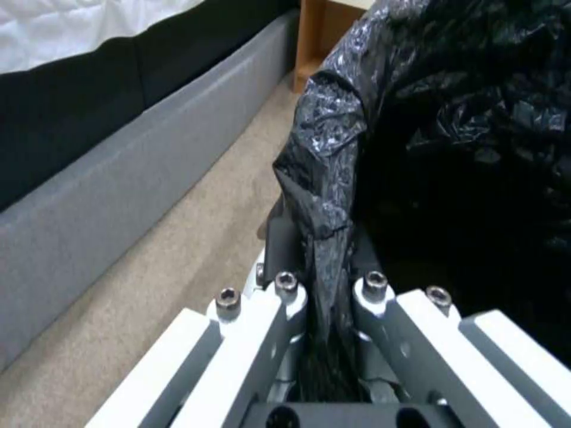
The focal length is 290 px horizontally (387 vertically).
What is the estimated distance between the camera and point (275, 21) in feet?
3.43

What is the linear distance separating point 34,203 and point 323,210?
48.0 centimetres

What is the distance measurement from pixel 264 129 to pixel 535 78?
0.84 metres

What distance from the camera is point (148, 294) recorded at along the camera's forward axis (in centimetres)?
54.7

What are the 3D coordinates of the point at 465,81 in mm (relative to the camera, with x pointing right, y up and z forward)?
(100, 56, 162)

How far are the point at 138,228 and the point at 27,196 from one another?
0.683 feet

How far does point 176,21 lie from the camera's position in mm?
581

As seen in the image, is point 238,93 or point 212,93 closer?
point 212,93

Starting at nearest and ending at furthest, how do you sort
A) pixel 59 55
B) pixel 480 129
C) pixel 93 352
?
pixel 480 129 → pixel 59 55 → pixel 93 352

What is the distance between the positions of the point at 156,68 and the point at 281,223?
1.845 ft

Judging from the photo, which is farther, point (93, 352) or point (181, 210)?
point (181, 210)

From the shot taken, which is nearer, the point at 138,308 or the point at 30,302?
the point at 30,302

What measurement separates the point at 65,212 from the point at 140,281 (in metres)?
0.16

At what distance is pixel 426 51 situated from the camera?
0.488 ft

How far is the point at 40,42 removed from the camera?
334 mm

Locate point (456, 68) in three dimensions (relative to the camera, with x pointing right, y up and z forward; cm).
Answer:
(9.3, 6.0, 15.8)

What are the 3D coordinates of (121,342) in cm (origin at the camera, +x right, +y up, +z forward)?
(-27.8, -16.2, 48.8)

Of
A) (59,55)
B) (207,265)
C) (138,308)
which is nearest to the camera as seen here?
(59,55)

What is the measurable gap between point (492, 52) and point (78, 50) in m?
0.46

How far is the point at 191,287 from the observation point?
22.36 inches

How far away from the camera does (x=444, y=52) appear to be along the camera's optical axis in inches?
5.98

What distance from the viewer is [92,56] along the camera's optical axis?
0.44 metres

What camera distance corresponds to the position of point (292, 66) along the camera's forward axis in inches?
49.20
